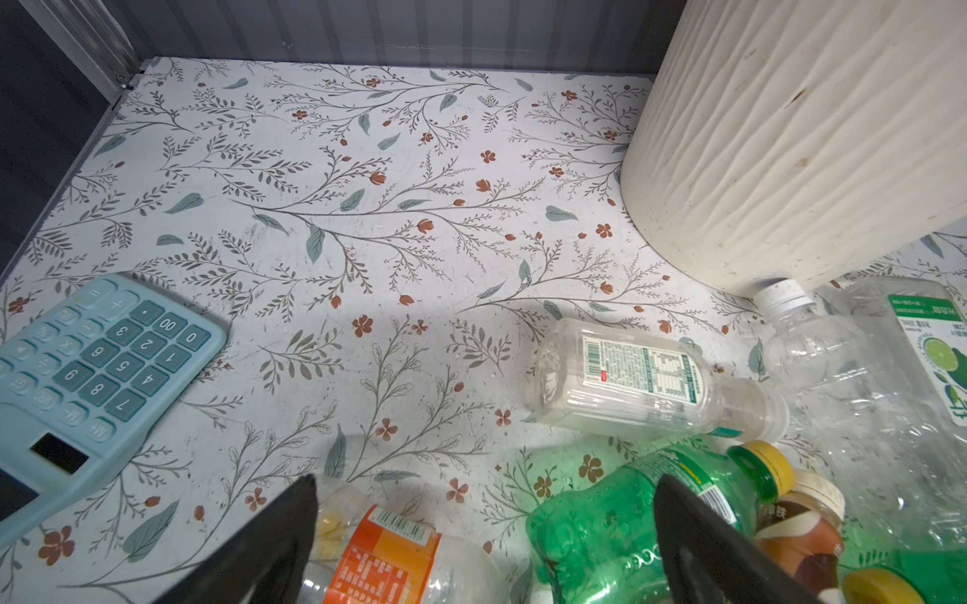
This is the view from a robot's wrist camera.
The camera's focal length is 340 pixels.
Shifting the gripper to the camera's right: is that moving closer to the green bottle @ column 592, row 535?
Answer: yes
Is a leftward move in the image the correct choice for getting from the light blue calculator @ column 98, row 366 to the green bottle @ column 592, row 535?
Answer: no
